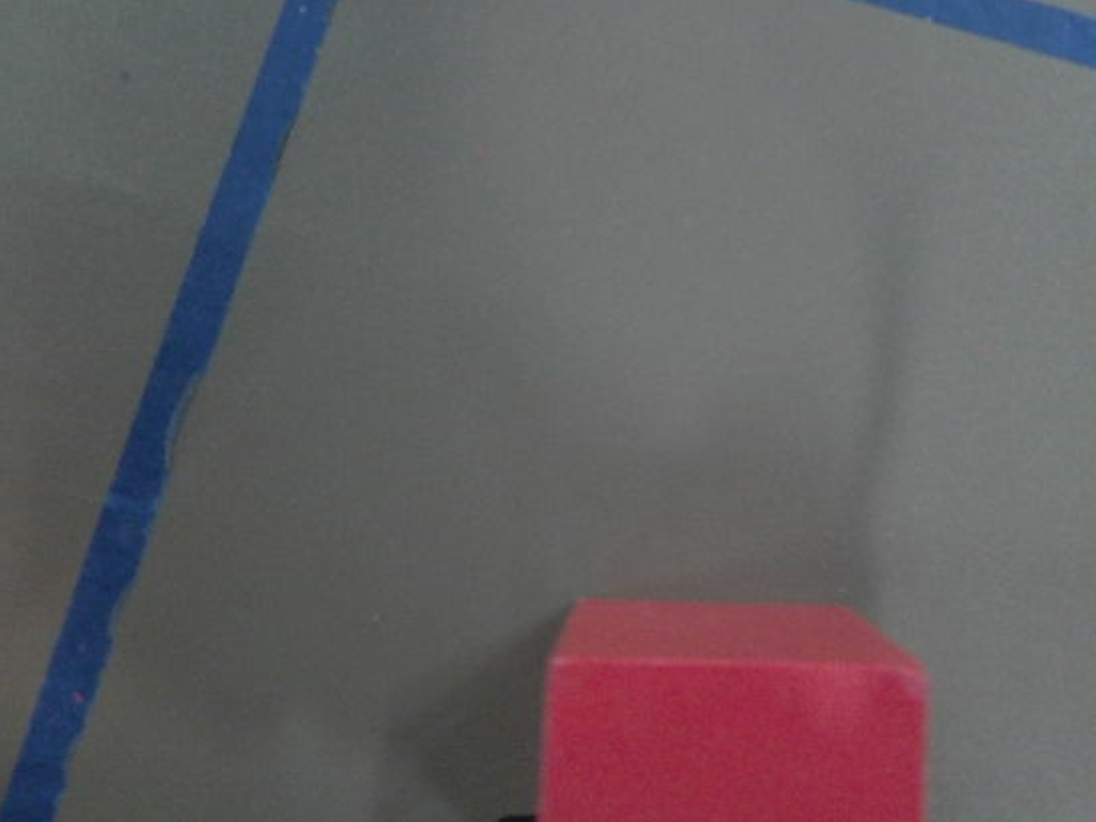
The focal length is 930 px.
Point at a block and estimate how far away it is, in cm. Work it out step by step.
Location: (702, 718)
Edges: (544, 717), (925, 717)
Size in the image = 925 − 544 = 381 px
Actual size ≈ 5.2 cm
Depth = focal length × actual size / size in the image = 930 × 5.2 / 381 = 12.7 cm
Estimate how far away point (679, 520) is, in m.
0.178
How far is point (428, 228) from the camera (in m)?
0.183
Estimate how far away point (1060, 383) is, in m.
0.180
